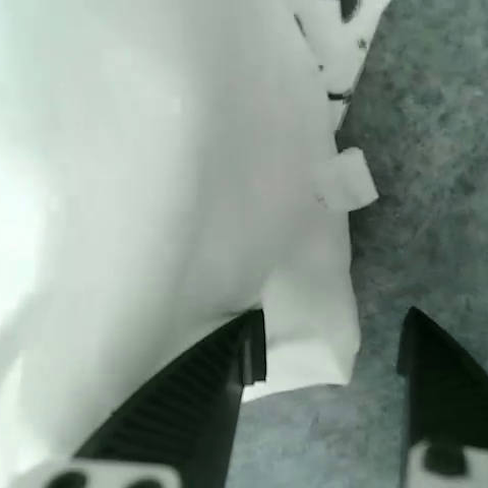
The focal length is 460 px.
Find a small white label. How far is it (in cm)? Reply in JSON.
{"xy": [346, 184], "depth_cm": 13.5}
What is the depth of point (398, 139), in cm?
12.7
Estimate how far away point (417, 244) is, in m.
0.139
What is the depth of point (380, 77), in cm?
12.1
